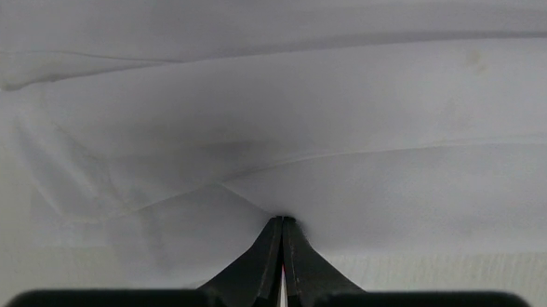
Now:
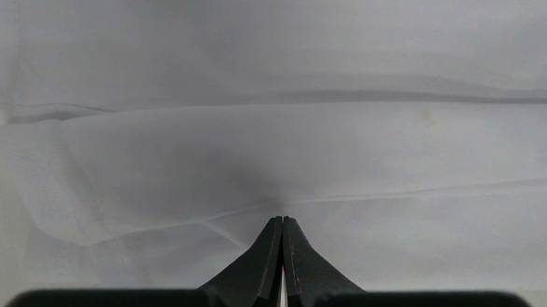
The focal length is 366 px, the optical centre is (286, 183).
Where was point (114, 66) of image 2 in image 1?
[108, 4]
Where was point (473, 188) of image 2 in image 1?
[521, 135]
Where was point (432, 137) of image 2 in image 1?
[474, 75]
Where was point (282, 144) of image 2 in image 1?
[301, 89]
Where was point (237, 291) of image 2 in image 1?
on the gripper
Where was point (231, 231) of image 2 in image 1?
[247, 189]
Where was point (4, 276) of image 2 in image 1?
[13, 242]
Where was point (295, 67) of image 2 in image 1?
out of view
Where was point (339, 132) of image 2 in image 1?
[365, 73]
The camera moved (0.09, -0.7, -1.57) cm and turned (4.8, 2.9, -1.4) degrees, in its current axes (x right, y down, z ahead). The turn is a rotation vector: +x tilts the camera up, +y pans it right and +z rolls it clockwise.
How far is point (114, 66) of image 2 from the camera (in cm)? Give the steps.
In image 1: (108, 4)
Lens distortion: small
Without the rotation = (108, 4) rotated by (-4.8, -2.9, 1.4) degrees = (96, 32)
Shift in y = 32 - 66 = -34 px
Pixels from centre = 32 - 183 = -151 px
Depth = (focal length * move down - pixels from centre * move ahead) / shift = (366 * (-0.7) - (-151) * (-1.57)) / (-34) = (-256.2 - 237.07) / (-34) = -493.27 / (-34) = 14.5 cm
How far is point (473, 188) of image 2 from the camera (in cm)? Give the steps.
In image 1: (521, 135)
Lens distortion: small
Without the rotation = (521, 135) rotated by (-4.8, -2.9, 1.4) degrees = (495, 172)
Shift in x = 495 - 473 = 22 px
Pixels from centre = 495 - 286 = 209 px
Depth = (focal length * move right - pixels from centre * move ahead) / shift = (366 * 0.09 - 209 * (-1.57)) / 22 = (32.94 - (-328.13)) / 22 = 361.07 / 22 = 16.4 cm
